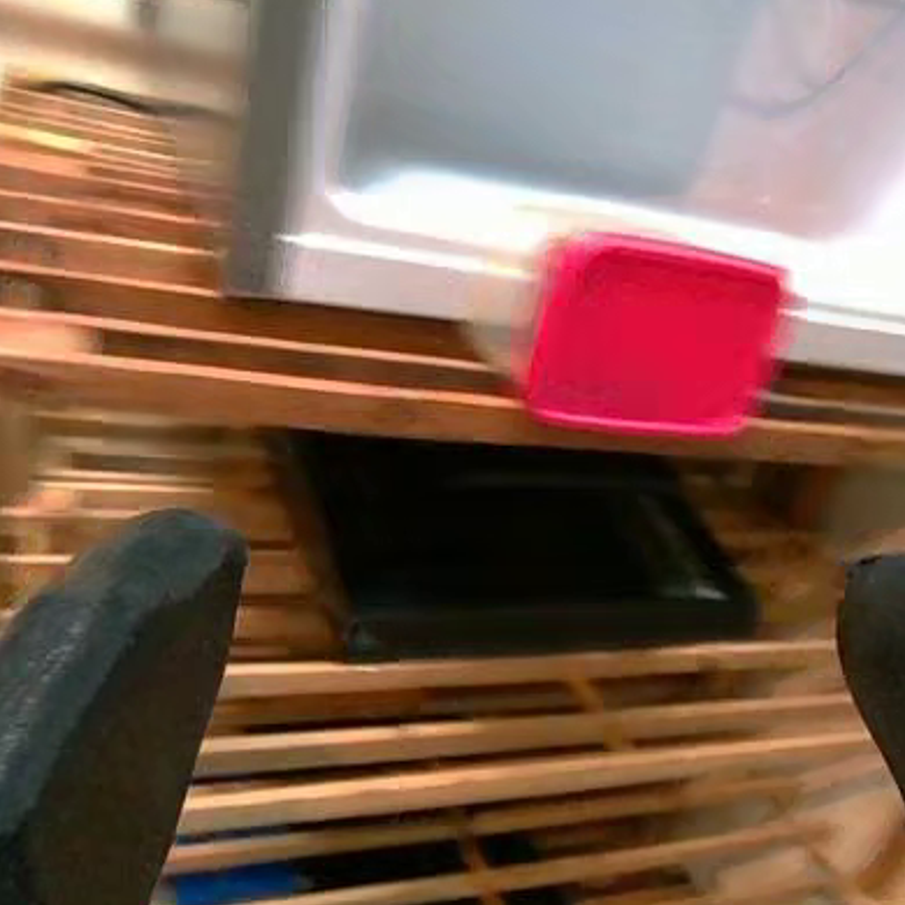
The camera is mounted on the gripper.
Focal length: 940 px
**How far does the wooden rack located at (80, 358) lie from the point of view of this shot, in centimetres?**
25.7 cm

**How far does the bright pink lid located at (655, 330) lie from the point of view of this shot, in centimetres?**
29.6 cm

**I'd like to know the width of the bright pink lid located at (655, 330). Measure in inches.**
2.4 in

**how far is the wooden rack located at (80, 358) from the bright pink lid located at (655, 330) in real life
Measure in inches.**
6.8 in

